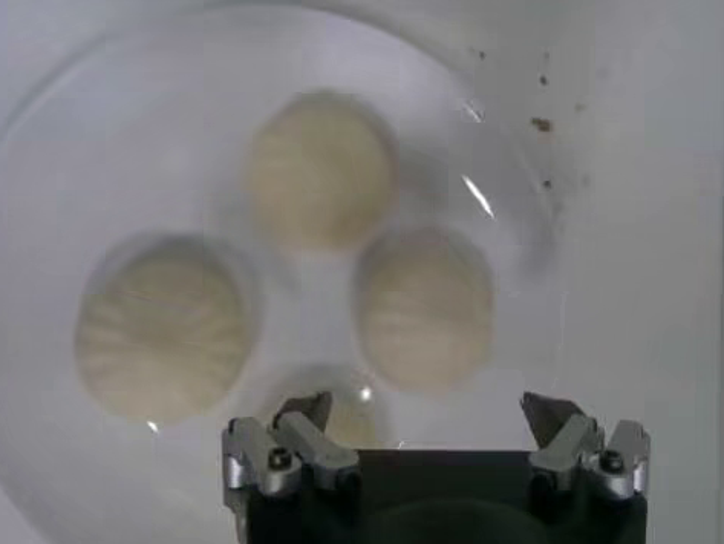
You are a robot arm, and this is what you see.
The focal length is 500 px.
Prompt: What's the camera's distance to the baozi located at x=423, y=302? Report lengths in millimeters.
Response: 297

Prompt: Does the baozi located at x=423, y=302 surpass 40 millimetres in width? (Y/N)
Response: Y

